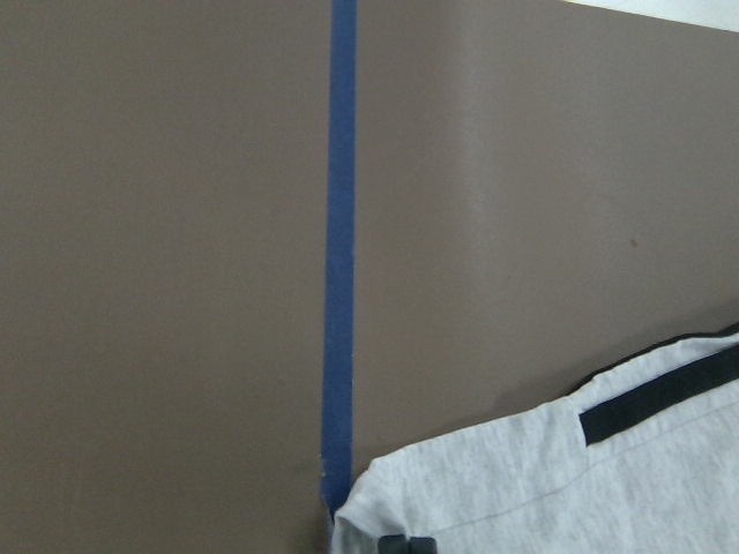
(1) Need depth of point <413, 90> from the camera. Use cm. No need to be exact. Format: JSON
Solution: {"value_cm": 22}
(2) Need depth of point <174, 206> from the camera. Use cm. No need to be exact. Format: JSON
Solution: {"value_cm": 18}
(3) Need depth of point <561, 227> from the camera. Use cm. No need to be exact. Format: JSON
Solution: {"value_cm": 21}
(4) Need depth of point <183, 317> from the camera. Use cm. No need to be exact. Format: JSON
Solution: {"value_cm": 17}
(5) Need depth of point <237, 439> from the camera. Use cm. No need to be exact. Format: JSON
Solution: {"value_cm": 17}
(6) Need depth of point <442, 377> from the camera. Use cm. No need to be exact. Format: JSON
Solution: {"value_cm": 19}
